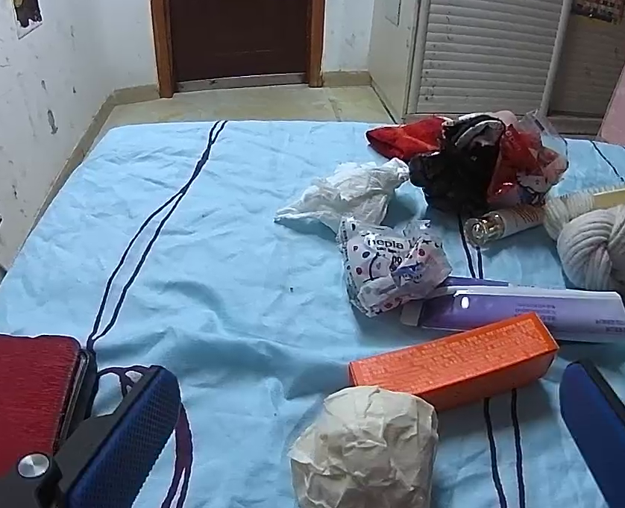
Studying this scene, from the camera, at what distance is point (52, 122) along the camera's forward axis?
154.8 centimetres

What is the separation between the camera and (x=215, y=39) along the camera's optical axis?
7.339 ft

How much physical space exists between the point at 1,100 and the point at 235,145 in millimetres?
1259

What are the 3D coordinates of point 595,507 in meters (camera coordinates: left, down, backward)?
(-0.115, 0.109, -0.143)

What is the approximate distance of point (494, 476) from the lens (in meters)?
0.163

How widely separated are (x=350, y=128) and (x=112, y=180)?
8.20 inches

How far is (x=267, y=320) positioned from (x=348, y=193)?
9.6 cm

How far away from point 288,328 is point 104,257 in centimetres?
13.0

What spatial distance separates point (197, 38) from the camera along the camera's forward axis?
2218mm

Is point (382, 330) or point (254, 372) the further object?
point (382, 330)

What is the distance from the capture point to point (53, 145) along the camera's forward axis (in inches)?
61.62

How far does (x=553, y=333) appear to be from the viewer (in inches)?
8.03

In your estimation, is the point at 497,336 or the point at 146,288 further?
the point at 146,288

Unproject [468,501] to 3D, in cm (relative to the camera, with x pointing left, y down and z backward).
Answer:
(-5.9, 9.9, -15.5)

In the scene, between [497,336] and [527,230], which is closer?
[497,336]

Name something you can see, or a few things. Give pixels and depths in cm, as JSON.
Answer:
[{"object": "orange carton", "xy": [452, 357], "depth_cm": 18.6}, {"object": "red brush", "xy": [5, 397], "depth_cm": 17.0}, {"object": "purple carton", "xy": [537, 304], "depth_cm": 20.9}, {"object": "crumpled beige paper ball", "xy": [363, 465], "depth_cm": 13.4}, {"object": "blue-covered table", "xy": [184, 268], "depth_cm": 26.3}, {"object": "small bottle", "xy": [502, 224], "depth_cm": 27.7}]

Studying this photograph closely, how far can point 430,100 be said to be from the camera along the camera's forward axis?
6.360 feet

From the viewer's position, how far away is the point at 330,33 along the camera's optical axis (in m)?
2.268
